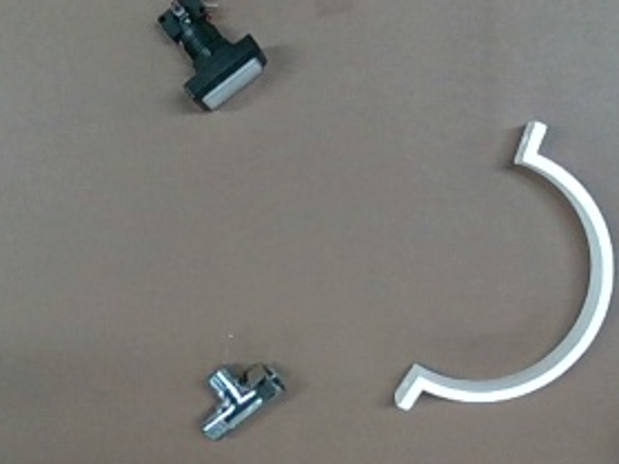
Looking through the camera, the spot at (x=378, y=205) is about 549 mm away.
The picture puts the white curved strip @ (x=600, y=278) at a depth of 537 mm.
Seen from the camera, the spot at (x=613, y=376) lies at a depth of 553 mm.
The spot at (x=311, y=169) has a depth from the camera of 548 mm.
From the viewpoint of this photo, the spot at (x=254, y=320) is 554 mm away.
